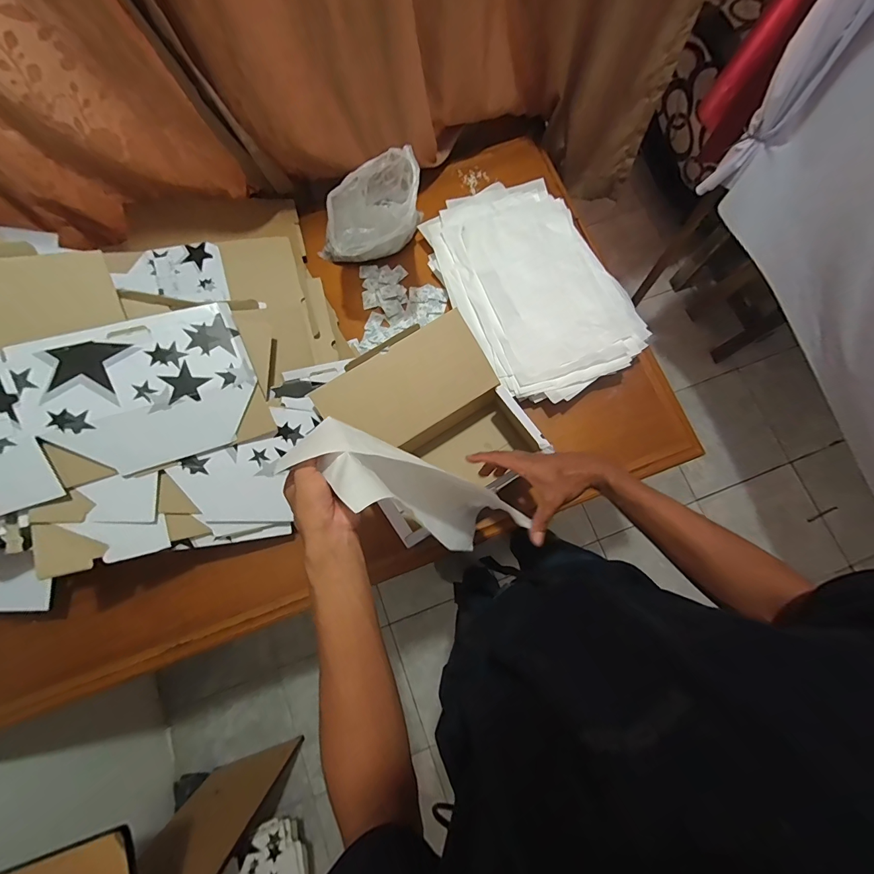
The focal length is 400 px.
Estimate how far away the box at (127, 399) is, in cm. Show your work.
Edge pixels: (19, 422), (253, 370)
Actual span ≈ 34.3 cm
Span in the image = √((253 − 19)² + (422 − 370)²) = 240 px
Distance = focal length × actual span / span in the image = 400 × 34.3 / 240 = 57.2 cm
